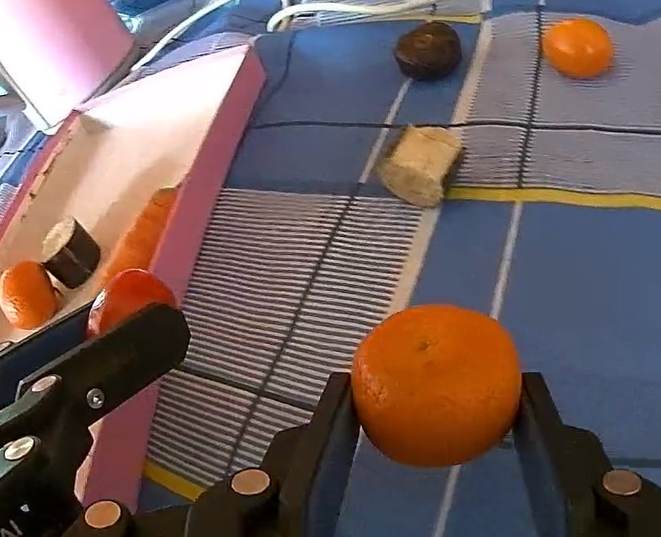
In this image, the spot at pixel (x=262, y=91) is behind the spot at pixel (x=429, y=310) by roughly 213 millimetres.
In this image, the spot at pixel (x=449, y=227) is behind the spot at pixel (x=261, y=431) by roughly 27 millimetres.
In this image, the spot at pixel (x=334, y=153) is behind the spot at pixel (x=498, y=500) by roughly 128 millimetres.
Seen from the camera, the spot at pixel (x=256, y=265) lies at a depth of 233 millimetres.
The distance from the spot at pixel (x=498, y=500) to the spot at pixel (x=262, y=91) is 285 millimetres.
